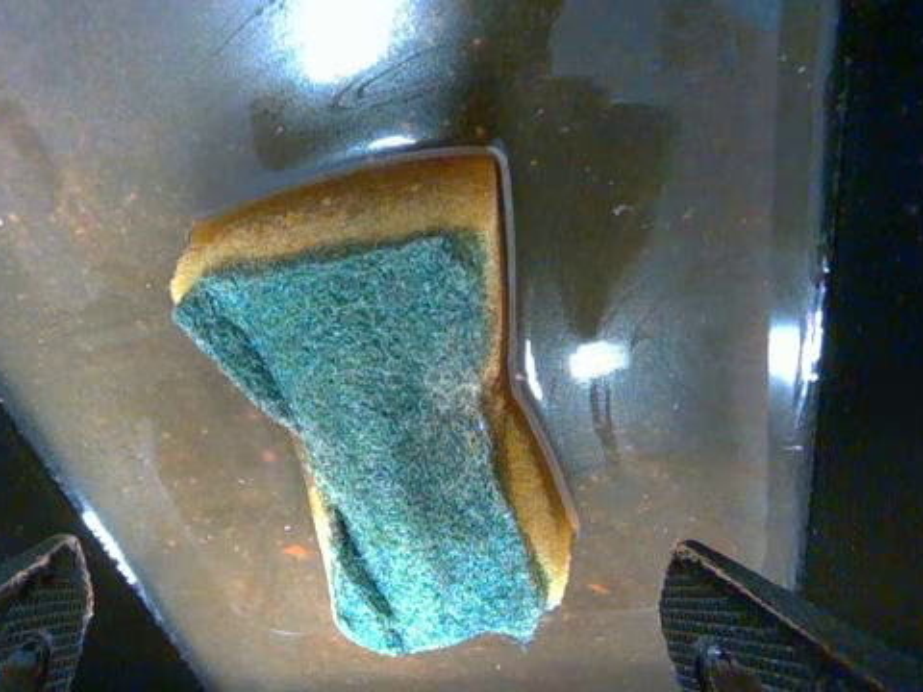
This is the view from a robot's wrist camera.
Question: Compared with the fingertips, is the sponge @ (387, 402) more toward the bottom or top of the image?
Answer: Top.

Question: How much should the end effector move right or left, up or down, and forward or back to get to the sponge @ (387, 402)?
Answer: Right: 0.3 centimeters; up: 2.1 centimeters; forward: 1.5 centimeters.

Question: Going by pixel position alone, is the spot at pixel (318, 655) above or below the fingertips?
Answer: Below.

